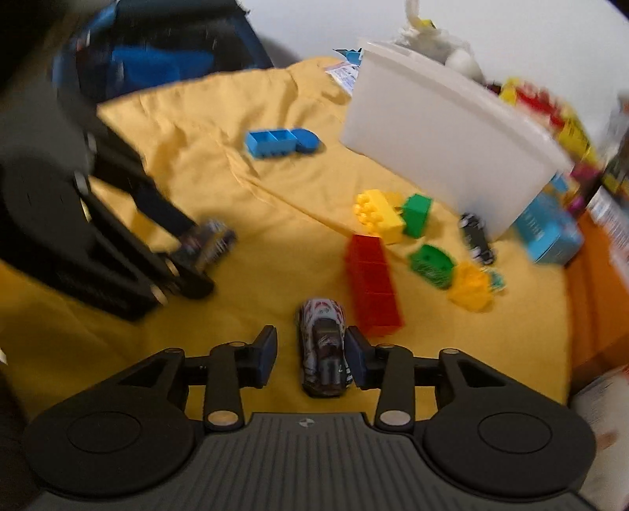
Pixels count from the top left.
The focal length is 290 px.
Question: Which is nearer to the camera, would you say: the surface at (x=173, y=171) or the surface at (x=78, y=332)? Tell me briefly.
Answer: I'd say the surface at (x=78, y=332).

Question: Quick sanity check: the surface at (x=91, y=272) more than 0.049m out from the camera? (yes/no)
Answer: Yes.

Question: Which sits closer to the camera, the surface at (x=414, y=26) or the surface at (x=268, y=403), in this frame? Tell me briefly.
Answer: That's the surface at (x=268, y=403).

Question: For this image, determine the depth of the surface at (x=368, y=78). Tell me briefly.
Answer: Around 0.268m.

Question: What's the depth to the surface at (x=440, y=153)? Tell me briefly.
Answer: The surface at (x=440, y=153) sits about 0.276m away.

